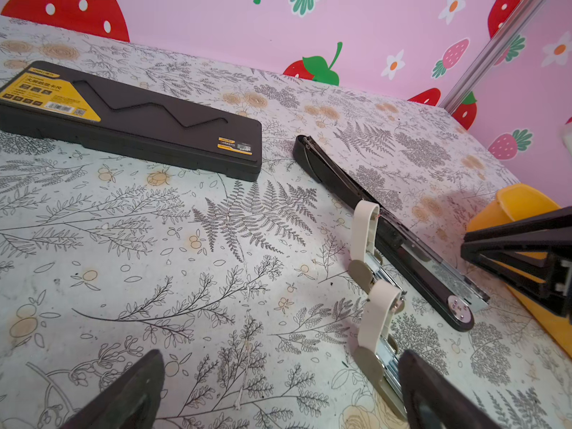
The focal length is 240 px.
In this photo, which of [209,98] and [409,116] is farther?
[409,116]

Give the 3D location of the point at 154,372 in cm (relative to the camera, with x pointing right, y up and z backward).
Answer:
(-4.7, -5.3, -8.3)

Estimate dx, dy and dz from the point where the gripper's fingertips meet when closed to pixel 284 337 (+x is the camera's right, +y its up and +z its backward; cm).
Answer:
(0.0, -4.0, -10.1)

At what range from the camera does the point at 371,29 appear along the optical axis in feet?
1.761

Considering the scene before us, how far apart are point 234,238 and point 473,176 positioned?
52.5 centimetres

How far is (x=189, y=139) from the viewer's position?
0.260 meters

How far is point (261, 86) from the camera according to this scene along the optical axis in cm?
44.1

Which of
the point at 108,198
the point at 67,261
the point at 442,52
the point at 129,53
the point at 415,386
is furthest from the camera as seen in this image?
the point at 442,52

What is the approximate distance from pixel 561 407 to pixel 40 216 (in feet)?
1.683

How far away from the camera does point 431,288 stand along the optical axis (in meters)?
0.264

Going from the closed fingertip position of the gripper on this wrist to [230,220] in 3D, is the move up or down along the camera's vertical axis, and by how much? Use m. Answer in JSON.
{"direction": "up", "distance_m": 0.048}

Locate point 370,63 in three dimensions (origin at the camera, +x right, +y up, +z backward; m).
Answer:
(0.202, 0.338, -0.593)

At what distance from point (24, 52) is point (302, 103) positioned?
15.10 inches

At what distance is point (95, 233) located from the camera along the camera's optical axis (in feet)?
0.642

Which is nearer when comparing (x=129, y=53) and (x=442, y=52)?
(x=129, y=53)

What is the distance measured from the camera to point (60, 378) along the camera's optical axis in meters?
0.138

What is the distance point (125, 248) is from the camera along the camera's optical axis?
0.196 metres

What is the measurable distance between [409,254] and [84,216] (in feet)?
1.076

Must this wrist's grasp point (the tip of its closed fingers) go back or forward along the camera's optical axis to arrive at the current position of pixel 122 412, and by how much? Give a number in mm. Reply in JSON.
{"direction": "back", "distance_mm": 26}

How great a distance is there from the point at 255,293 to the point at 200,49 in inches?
17.84

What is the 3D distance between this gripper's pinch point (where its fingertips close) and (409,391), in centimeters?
4.7

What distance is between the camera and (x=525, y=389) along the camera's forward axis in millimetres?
238

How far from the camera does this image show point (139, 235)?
207mm

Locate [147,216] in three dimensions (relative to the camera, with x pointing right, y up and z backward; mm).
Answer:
(-128, -2, -219)

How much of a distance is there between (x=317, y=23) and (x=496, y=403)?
60.2 centimetres

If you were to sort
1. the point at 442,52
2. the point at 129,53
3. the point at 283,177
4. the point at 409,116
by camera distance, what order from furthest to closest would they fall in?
the point at 442,52
the point at 409,116
the point at 129,53
the point at 283,177

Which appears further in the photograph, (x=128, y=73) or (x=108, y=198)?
(x=128, y=73)
